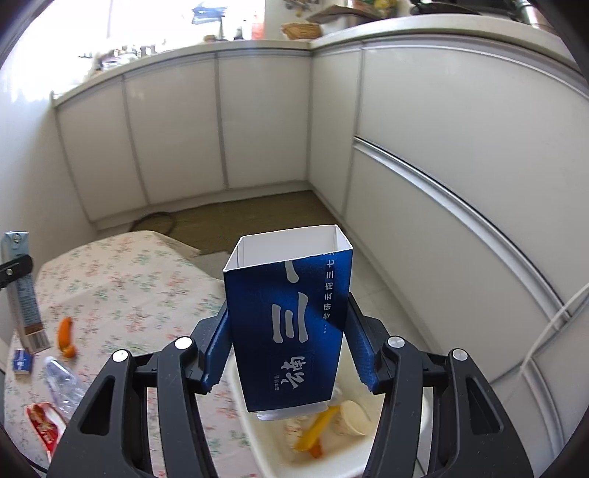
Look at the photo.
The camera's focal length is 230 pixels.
### Estimate how far from the lens the spot at pixel 365,101 is. Give it in cm.
It's about 53.4 cm away.

### camera to the spot at pixel 300,384 distance pls
Give it in cm.
Depth: 11.3 cm.

### i need the depth for the spot at pixel 352,376
Give it in cm.
Somewhere near 38.1 cm.

### camera to the spot at pixel 209,150 distance pls
Give it in cm.
88.8 cm.

### From where this photo was taken, how far away is the spot at pixel 459,127 (cm)?
It's roughly 28.8 cm from the lens.

### Distance of the spot at pixel 197,363 from the lens (cm)?
It's roughly 6.8 cm from the lens.

